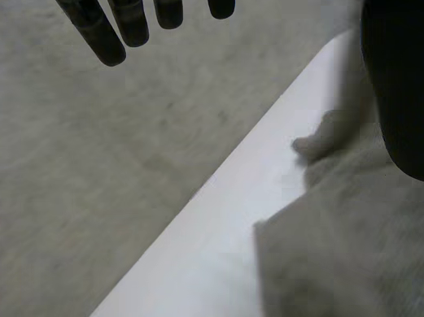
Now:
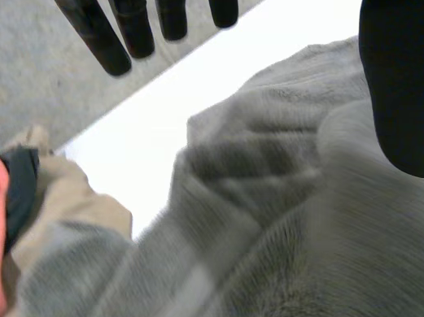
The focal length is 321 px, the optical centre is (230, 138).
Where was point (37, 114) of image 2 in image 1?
[33, 310]
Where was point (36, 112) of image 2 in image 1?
[30, 309]
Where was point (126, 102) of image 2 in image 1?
[137, 267]
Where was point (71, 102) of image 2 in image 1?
[72, 283]
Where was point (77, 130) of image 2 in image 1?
[82, 316]
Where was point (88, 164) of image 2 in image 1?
out of view
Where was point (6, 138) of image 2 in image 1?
out of view
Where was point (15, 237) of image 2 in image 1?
out of view
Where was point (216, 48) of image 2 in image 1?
[224, 185]
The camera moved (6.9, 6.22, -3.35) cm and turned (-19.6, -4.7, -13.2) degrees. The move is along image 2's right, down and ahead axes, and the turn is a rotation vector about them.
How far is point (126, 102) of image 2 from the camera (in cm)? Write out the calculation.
Match in image 1: (137, 267)
Lens distortion: small
With the camera's turn undone = (137, 267) rotated by (19.6, 4.7, 13.2) degrees = (157, 131)
Disparity in x = 157 − 126 = 31 px
Pixels from centre = 157 − 230 = -73 px
Depth = (focal length × move right − pixels from centre × move ahead) ÷ disparity = (321 × 6.9 − (-73) × (-3.35)) ÷ 31 = (2214.9 − 244.55) ÷ 31 = 1970.35 ÷ 31 = 63.6 cm
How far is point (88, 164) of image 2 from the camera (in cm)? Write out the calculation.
Match in image 1: out of view, so can't triangulate
Depth by eye ≈ 49.6 cm
